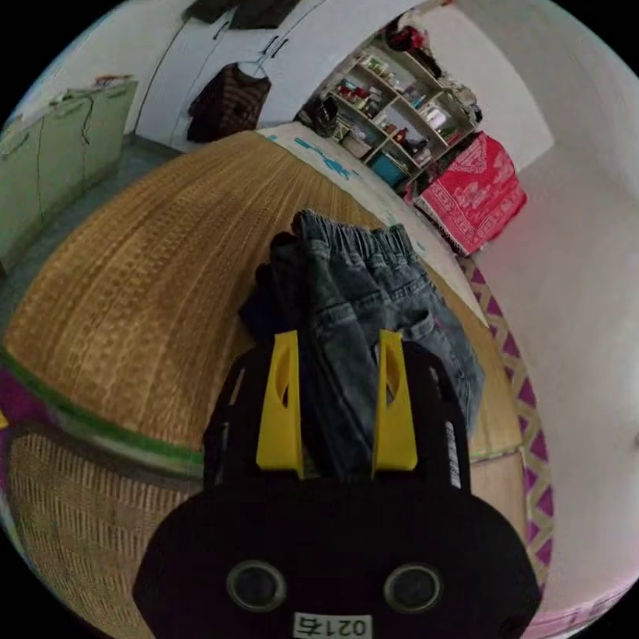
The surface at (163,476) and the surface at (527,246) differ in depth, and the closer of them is the surface at (163,476).
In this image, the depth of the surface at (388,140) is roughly 1.30 m.
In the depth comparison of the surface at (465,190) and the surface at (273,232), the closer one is the surface at (273,232).
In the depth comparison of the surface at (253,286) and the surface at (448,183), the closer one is the surface at (253,286).
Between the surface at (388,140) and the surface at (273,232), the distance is 1.67 m.
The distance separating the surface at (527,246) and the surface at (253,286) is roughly 2.04 m.
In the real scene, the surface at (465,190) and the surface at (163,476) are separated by 2.06 m, point to point.
